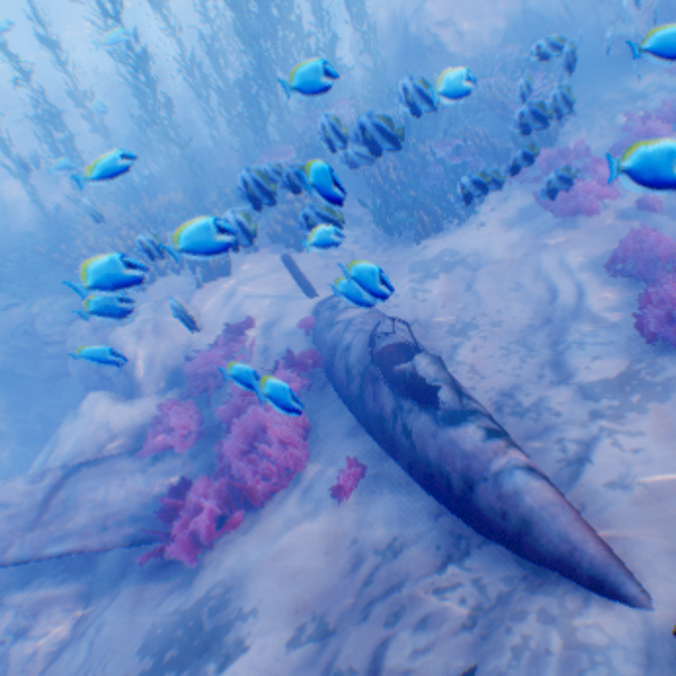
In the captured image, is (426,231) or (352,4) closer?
(426,231)

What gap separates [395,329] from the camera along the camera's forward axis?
8990 millimetres

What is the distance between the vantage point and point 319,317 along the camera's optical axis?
1089cm

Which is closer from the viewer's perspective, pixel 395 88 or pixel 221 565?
pixel 221 565

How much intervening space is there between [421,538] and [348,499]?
1.32m

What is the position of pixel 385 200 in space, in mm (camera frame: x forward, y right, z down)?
(12866, 1056, -2888)

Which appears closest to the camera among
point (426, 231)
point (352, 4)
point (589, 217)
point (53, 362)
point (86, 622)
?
point (86, 622)

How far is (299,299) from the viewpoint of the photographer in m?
11.9

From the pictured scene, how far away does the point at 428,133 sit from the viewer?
15472mm

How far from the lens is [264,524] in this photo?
7325 mm

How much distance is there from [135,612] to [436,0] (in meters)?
17.5

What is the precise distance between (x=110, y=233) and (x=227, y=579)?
11.8 m

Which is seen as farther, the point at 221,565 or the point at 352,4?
the point at 352,4

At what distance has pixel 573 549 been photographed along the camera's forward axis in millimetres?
4389

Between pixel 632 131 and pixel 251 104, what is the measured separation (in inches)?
354

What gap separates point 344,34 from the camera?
32806 mm

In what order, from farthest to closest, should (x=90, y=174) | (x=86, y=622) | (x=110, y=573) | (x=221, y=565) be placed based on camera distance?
(x=110, y=573), (x=86, y=622), (x=221, y=565), (x=90, y=174)

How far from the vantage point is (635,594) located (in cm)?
389

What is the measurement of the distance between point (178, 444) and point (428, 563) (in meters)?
4.98

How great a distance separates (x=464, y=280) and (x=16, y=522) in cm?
745

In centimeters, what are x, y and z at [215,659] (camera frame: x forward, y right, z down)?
(560, -100, 273)

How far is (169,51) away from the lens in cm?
4196

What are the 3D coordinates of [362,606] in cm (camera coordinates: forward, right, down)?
(528, 23, 222)
